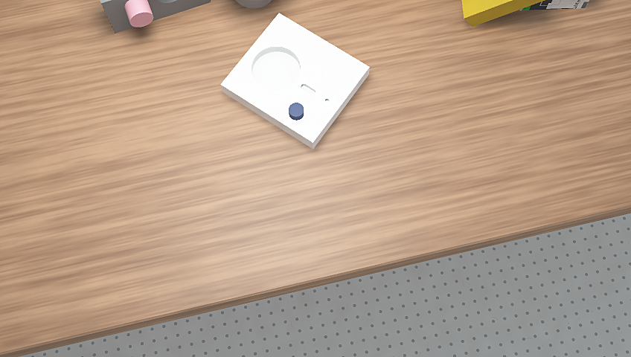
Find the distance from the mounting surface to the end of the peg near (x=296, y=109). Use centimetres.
approx. 0.9cm
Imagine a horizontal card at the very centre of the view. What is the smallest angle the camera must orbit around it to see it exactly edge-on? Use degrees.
approx. 69 degrees
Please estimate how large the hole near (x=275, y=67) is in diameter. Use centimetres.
approx. 5.5cm
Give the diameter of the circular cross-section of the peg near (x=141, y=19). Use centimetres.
approx. 2.7cm
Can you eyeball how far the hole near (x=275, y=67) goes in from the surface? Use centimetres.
approx. 1.2cm
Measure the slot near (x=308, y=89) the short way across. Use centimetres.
approx. 0.7cm
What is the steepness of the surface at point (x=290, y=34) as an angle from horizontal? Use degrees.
approx. 0 degrees
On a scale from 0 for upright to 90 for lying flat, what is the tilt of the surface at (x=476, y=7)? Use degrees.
approx. 55 degrees
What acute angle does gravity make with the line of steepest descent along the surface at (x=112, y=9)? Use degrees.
approx. 0 degrees
